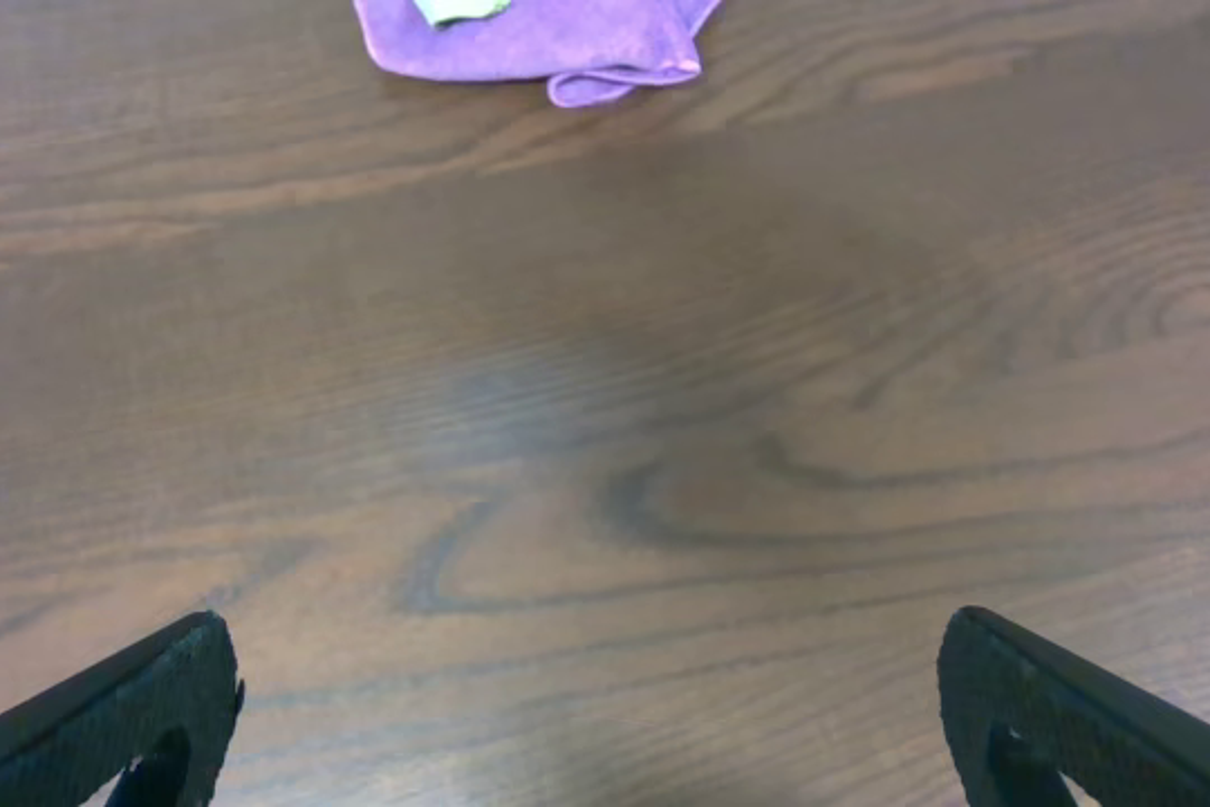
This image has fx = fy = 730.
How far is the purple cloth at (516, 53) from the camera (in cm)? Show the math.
Real size ~ 18.3 cm
Edge pixels: (370, 53), (697, 53)
Size in the image = 697 - 370 = 327 px
Distance = focal length * real size / size in the image = 730 * 18.3 / 327 = 40.9 cm
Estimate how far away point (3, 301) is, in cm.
36.4
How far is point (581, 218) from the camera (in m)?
0.384
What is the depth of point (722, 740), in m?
0.291
